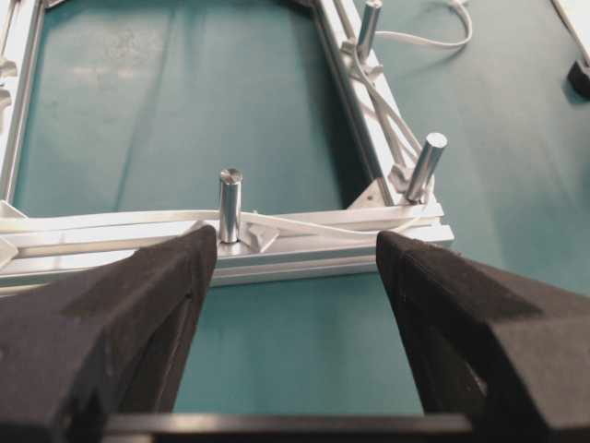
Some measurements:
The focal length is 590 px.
Looking through the camera, the point at (382,356) is about 34 centimetres away.
Looking through the camera, the point at (57,305) is about 10 centimetres away.
Looking through the camera, the pin at (426,166) is about 36 centimetres away.
Looking through the camera, the point at (24,89) is about 44 centimetres away.
Looking through the camera, the point at (554,245) is about 41 centimetres away.
Looking through the camera, the point at (88,137) is about 43 centimetres away.
